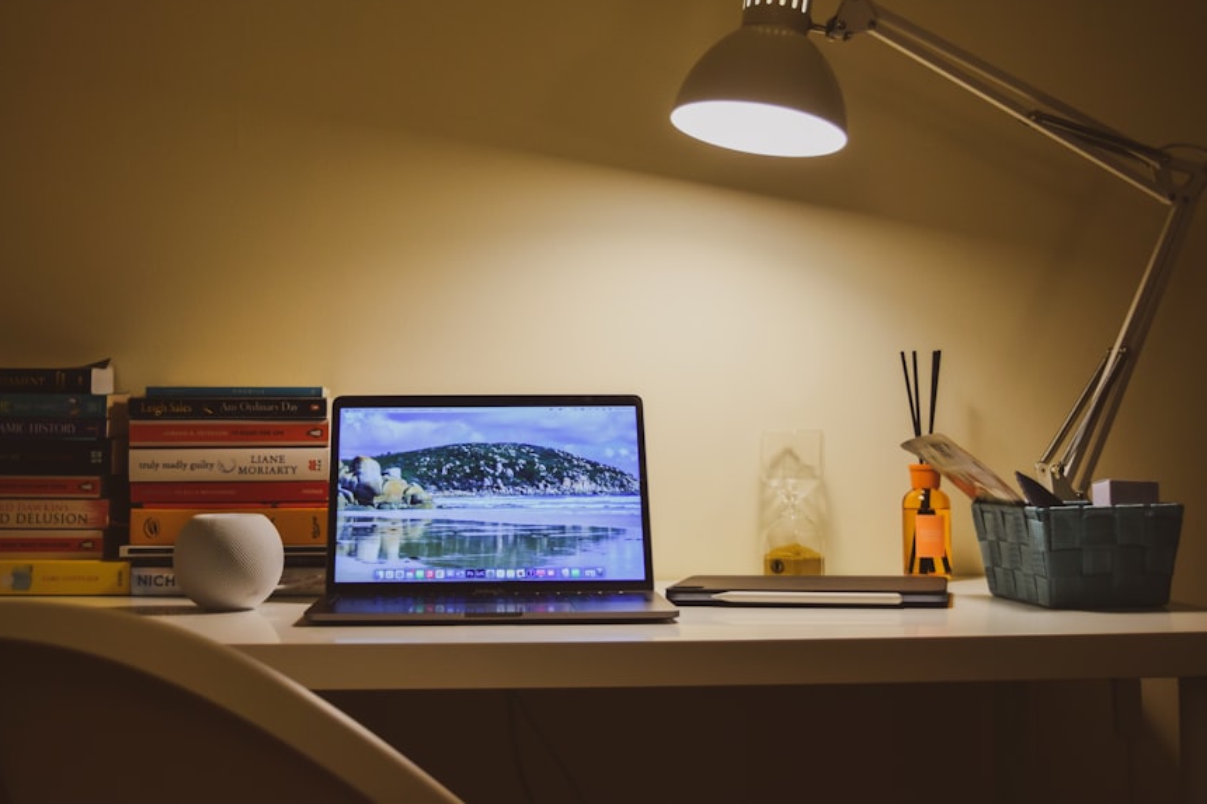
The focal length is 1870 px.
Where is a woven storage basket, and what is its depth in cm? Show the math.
Position in the image: (1079, 554)
Edge pixels: (978, 546), (1172, 557)
Size in pixels = sqrt((1172 - 978)^2 + (557 - 546)^2) = 194 px
Physical size: about 17.8 cm
Distance from the camera = focal length * physical size / size in pixels = 1870 * 17.8 / 194 = 171.6 cm
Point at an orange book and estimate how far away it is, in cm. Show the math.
Position in the image: (180, 517)
Edge pixels: (131, 522), (324, 522)
Size in pixels = 324 - 131 = 193 px
Physical size: about 19.0 cm
Distance from the camera = focal length * physical size / size in pixels = 1870 * 19.0 / 193 = 184.1 cm
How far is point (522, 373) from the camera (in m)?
1.998
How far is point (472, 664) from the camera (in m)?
1.546
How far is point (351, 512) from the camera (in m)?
1.786
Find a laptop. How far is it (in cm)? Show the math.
Position in the image: (489, 512)
Edge pixels: (331, 512), (646, 510)
Size in pixels = sqrt((646 - 331)^2 + (512 - 510)^2) = 315 px
Physical size: about 30.2 cm
Distance from the camera = focal length * physical size / size in pixels = 1870 * 30.2 / 315 = 179.3 cm
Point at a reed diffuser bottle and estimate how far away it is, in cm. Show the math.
Position in the image: (925, 490)
Edge pixels: (917, 352), (928, 574)
Size in pixels = sqrt((928 - 917)^2 + (574 - 352)^2) = 222 px
Physical size: about 23.1 cm
Distance from the camera = focal length * physical size / size in pixels = 1870 * 23.1 / 222 = 194.6 cm
